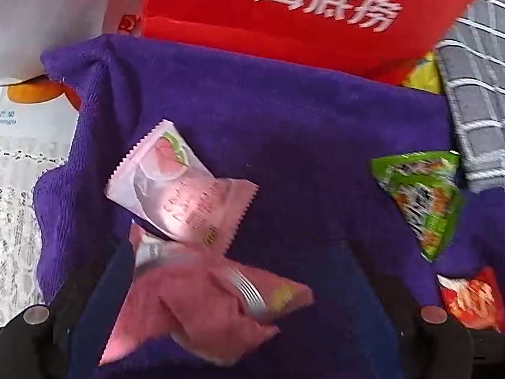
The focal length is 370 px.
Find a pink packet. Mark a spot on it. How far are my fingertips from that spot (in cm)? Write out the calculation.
Where the fingertips would meet: pixel (233, 242), depth: about 13.1 cm
Pink packet: pixel (162, 183), depth: about 18.7 cm
Forward = object depth - fingertip depth = 18.7 - 13.1 = 5.6 cm
Right of the fingertips: about -3.7 cm
Down from the fingertips: about -1.6 cm
Total distance = sqrt(forward^2 + right^2 + down^2) = sqrt(5.6^2 + (-3.7)^2 + (-1.6)^2) = 6.9 cm
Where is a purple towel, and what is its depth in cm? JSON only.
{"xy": [302, 132], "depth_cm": 25.9}
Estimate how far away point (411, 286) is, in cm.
22.1
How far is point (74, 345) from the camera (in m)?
0.065
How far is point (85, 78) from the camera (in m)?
0.203
